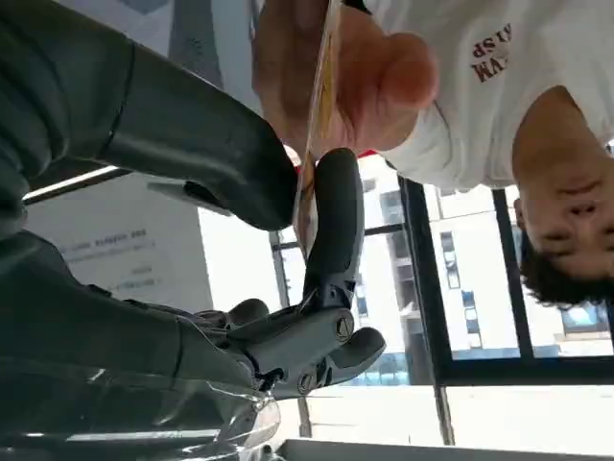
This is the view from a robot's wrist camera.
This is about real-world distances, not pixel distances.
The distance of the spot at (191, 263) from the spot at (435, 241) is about 2.04 meters.
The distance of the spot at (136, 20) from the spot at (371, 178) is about 2.47 meters.
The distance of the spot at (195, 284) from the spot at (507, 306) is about 2.51 meters.
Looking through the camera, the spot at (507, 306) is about 3.35 meters away.
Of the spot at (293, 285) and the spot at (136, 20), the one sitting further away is the spot at (293, 285).
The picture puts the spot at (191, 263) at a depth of 3.20 meters.
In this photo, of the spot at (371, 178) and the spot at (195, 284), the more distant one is the spot at (371, 178).
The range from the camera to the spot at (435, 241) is 3.59 meters.
